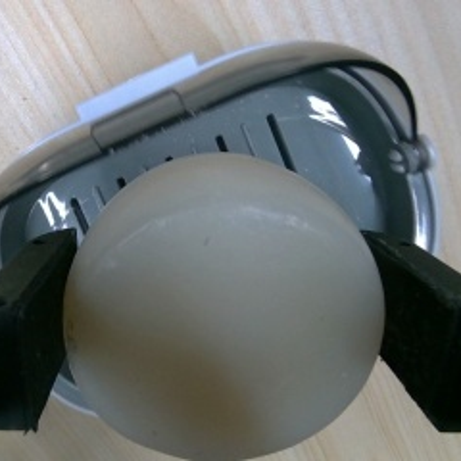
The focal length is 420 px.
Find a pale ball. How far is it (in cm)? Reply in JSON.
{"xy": [221, 308], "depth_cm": 7.6}
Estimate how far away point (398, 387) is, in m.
0.20
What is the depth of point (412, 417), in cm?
20.2
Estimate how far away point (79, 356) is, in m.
0.08
